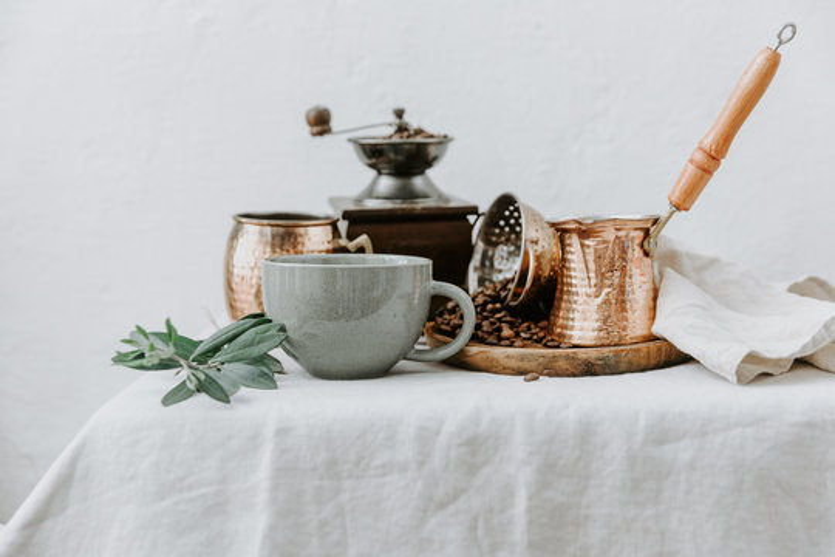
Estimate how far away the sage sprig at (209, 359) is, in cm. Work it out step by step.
Edge pixels: (112, 357), (281, 344)
Actual size ≈ 14.2 cm
Apparent size = √((281 − 112)² + (357 − 344)²) = 169 px
Focal length ≈ 810 px
Distance from the camera = focal length × actual size ÷ apparent size = 810 × 14.2 ÷ 169 = 68.1 cm
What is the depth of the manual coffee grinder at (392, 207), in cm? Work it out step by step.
Edge pixels: (307, 110), (462, 284)
Actual size ≈ 26.8 cm
Apparent size = √((462 − 307)² + (284 − 110)²) = 233 px
Distance from the camera = focal length × actual size ÷ apparent size = 810 × 26.8 ÷ 233 = 93.2 cm
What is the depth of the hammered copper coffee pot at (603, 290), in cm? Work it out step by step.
Edge pixels: (603, 218), (603, 347)
Actual size ≈ 11.9 cm
Apparent size = 347 − 218 = 129 px
Distance from the camera = focal length × actual size ÷ apparent size = 810 × 11.9 ÷ 129 = 74.7 cm
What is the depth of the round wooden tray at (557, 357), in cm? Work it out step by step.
Edge pixels: (426, 342), (689, 360)
Actual size ≈ 23.7 cm
Apparent size = √((689 − 426)² + (360 − 342)²) = 264 px
Distance from the camera = focal length × actual size ÷ apparent size = 810 × 23.7 ÷ 264 = 72.7 cm
